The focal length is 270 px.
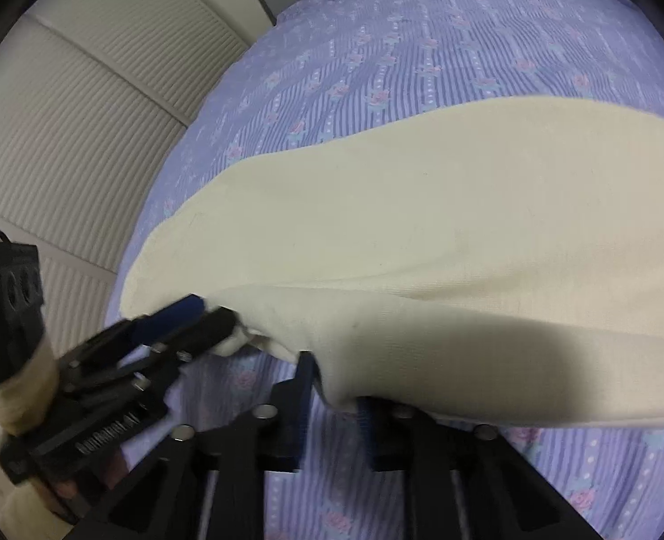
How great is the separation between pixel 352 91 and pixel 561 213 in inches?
9.10

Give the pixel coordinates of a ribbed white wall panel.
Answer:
(83, 112)

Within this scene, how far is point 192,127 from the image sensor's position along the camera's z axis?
57.6cm

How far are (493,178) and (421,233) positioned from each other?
0.057 metres

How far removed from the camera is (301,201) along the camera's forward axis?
20.9cm

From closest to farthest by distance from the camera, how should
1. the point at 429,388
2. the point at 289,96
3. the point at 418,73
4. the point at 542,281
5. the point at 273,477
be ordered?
the point at 429,388
the point at 542,281
the point at 273,477
the point at 418,73
the point at 289,96

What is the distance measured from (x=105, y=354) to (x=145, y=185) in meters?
1.231

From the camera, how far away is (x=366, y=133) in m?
0.204

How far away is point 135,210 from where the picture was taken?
0.996 m

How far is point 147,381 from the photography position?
97 millimetres

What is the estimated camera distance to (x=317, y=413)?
157mm

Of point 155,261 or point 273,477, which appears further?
point 155,261

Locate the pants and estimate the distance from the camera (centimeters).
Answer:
(417, 245), 14.7 centimeters

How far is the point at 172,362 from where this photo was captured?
0.113 meters

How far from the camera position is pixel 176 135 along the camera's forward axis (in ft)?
3.710

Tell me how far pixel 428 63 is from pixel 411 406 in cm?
29.5

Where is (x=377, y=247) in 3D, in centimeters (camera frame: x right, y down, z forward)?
(2.7, -1.3, 15.9)

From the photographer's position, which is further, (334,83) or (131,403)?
(334,83)

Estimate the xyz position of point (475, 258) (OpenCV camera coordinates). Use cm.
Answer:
(7.3, -0.6, 12.7)
